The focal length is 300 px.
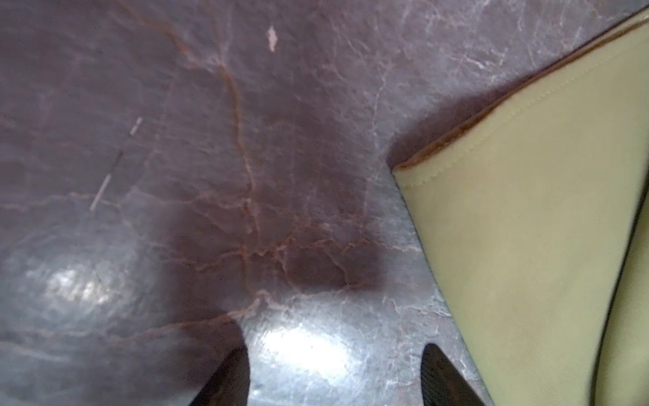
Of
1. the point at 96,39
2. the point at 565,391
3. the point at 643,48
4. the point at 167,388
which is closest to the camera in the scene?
the point at 96,39

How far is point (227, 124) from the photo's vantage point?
0.083m

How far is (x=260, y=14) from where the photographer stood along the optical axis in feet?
0.261

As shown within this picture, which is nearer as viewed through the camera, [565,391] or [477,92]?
[477,92]

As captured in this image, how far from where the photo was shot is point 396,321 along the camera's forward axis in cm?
11.8

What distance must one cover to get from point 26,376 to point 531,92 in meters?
0.177

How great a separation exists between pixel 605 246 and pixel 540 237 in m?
0.045

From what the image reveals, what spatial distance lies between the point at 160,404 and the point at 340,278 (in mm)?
65

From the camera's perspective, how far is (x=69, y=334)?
8.3 centimetres

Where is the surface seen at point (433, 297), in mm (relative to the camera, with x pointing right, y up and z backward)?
(44, -35, -121)

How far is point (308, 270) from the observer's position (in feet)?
0.331

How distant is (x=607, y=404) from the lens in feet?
0.512

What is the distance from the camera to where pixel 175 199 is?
3.29 inches

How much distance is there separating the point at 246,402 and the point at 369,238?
0.061 m

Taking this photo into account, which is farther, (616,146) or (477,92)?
(616,146)

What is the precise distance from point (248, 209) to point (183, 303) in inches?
1.24

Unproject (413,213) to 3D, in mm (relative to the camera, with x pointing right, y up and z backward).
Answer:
(32, -3, -108)

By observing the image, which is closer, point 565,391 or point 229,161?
point 229,161

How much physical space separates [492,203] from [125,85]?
0.125m

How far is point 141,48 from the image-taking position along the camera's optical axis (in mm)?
74

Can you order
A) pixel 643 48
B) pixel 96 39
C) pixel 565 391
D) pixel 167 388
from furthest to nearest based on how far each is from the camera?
pixel 565 391 → pixel 643 48 → pixel 167 388 → pixel 96 39

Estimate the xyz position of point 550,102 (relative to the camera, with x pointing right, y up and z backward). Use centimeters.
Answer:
(9.0, 3.7, -11.4)

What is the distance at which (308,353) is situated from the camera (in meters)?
0.108
